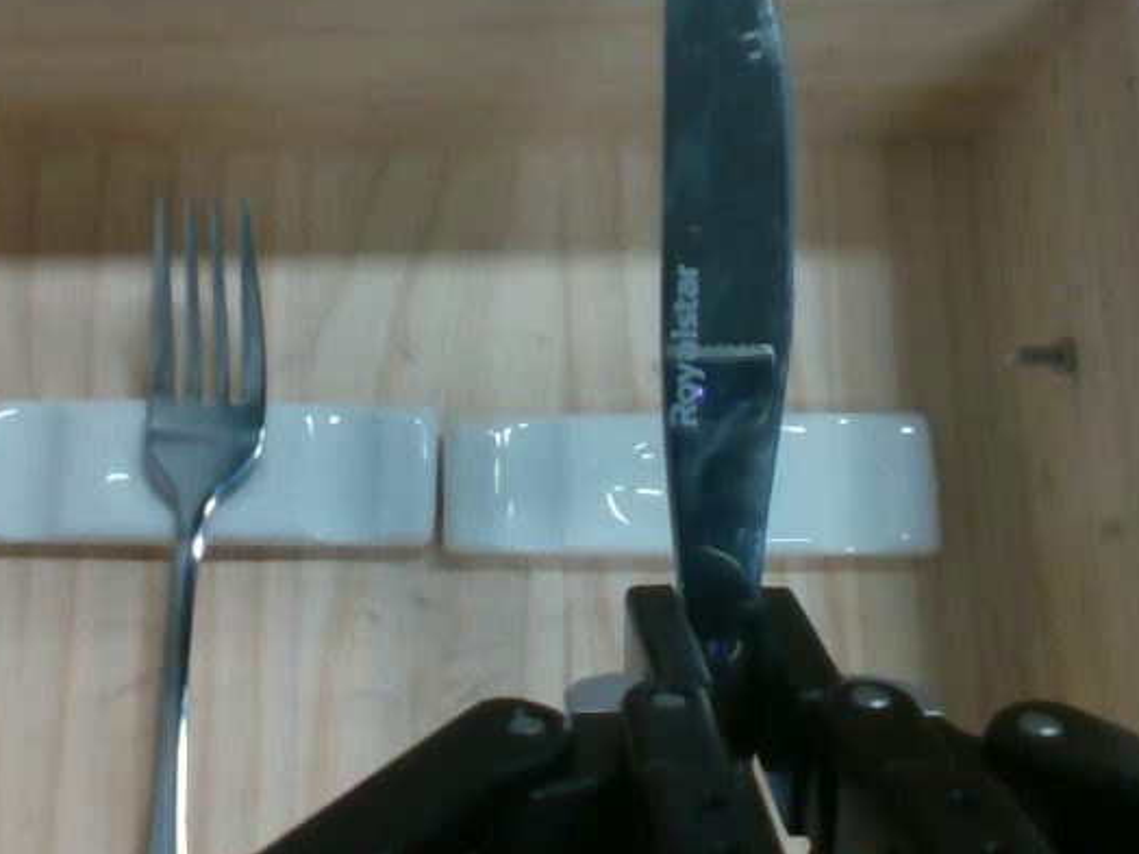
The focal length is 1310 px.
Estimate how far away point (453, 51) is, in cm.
27.9
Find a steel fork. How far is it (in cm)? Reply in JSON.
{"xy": [201, 444], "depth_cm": 29.9}
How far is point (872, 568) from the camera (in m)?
0.302
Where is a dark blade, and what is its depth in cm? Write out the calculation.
Location: (727, 120)
Endpoints: (664, 289), (790, 289)
Apparent size = 790 − 664 = 126 px
Actual size ≈ 1.6 cm
Distance = focal length × actual size / apparent size = 1310 × 1.6 / 126 = 16.6 cm
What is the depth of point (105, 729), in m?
0.298
